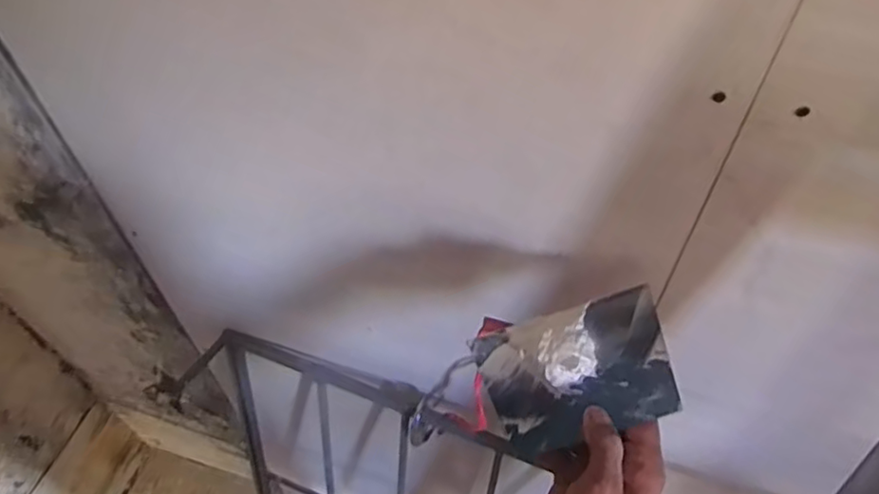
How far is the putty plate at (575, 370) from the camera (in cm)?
47.3
